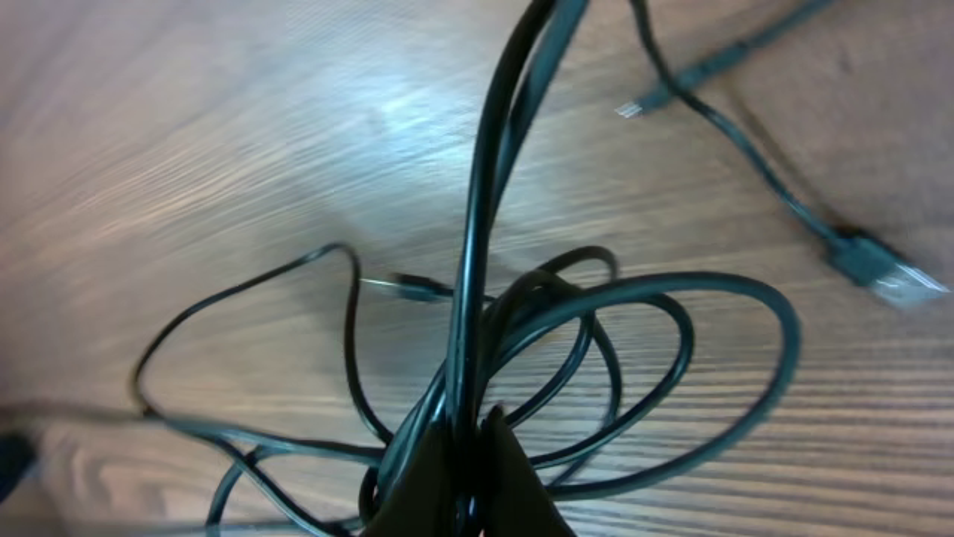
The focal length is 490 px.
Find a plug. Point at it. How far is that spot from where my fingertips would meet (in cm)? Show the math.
Where the fingertips would meet: pixel (471, 445), depth ~ 9.5 cm
Plug: pixel (872, 266), depth ~ 15.3 cm
Ahead = object depth - fingertip depth = 15.3 - 9.5 = 5.8 cm
Right of the fingertips ~ 12.9 cm
Down from the fingertips ~ -3.5 cm
Total distance = sqrt(ahead**2 + right**2 + down**2) = sqrt(5.8**2 + 12.9**2 + (-3.5)**2) = 14.6 cm
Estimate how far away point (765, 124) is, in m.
0.158
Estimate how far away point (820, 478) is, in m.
0.180
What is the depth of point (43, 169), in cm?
39.9
